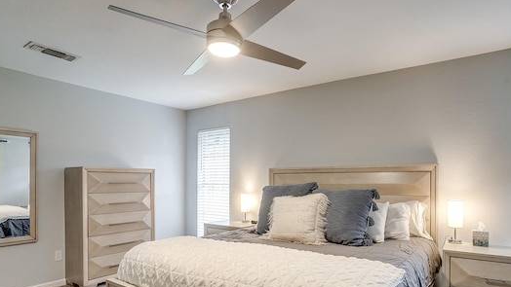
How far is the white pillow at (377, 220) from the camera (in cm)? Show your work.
Edges: (380, 202), (374, 242)
True span: about 35.8 cm
Span in the image = sqrt((380 - 374)^2 + (242 - 202)^2) = 40 px
Focal length: about 310 px
Depth = focal length * true span / span in the image = 310 * 35.8 / 40 = 277.4 cm
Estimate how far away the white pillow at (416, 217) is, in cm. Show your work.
Edges: (414, 200), (421, 237)
True span: about 35.5 cm
Span in the image = sqrt((421 - 414)^2 + (237 - 200)^2) = 38 px
Depth = focal length * true span / span in the image = 310 * 35.5 / 38 = 289.6 cm
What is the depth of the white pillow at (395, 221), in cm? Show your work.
Edges: (398, 202), (398, 240)
True span: about 34.0 cm
Span in the image = 240 - 202 = 38 px
Depth = focal length * true span / span in the image = 310 * 34.0 / 38 = 277.4 cm
